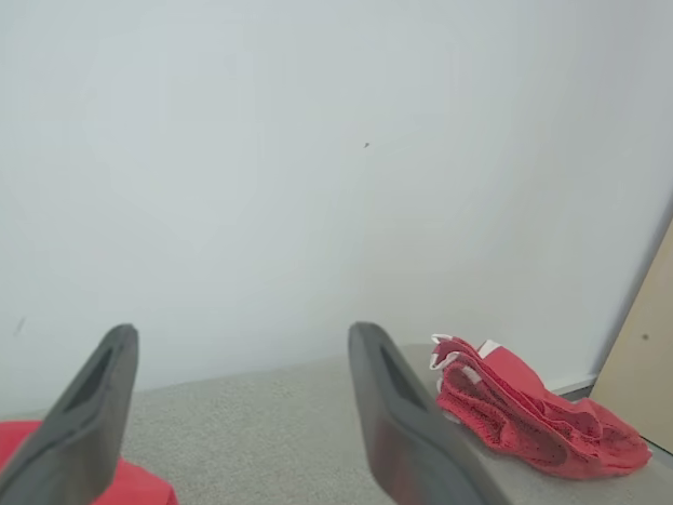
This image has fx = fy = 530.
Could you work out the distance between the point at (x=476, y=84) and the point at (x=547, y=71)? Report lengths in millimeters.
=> about 132 mm
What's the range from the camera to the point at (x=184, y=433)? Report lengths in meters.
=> about 0.350 m
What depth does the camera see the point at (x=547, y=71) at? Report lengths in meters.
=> about 0.824 m
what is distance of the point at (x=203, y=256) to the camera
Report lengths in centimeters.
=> about 56.3 cm
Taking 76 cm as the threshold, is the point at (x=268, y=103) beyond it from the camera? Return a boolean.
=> false
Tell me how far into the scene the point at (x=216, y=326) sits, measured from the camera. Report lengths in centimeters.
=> about 60.2 cm
